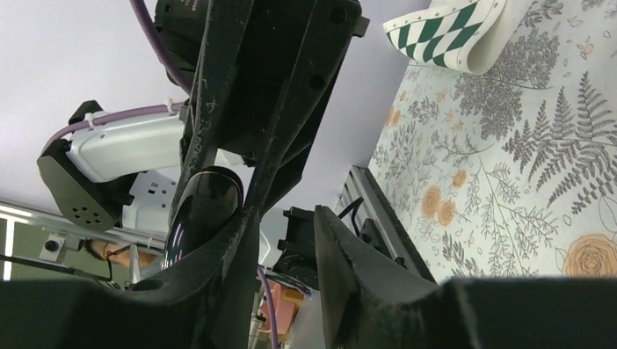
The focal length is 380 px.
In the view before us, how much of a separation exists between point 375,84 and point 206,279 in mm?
720

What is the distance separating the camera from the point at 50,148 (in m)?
0.35

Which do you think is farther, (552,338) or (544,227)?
(544,227)

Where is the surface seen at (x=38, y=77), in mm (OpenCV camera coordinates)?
(-522, -187, 697)

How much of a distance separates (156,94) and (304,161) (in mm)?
600

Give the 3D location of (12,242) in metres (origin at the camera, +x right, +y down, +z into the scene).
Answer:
(-2.487, 0.570, 3.047)

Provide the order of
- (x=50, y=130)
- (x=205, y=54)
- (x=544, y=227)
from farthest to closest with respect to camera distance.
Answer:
(x=50, y=130) → (x=544, y=227) → (x=205, y=54)

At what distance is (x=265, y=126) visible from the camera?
212 mm

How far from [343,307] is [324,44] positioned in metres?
0.14

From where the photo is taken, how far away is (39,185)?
779 mm

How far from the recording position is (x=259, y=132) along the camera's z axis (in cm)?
21.5

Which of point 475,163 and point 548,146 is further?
point 475,163

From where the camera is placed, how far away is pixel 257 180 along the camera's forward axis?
0.530ft

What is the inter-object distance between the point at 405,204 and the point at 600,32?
0.941 feet

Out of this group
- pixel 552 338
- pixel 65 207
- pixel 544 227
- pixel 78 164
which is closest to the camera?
pixel 552 338

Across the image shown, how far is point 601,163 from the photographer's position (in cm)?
25.4

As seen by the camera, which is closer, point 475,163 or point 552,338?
point 552,338

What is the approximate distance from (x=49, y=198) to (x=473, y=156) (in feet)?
2.73

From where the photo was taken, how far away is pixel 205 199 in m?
0.13

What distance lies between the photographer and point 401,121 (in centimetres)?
61.0

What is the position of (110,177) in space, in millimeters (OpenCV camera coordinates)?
(-207, 3, 385)

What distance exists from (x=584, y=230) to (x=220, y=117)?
0.24 meters

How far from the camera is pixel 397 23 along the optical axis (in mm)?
642
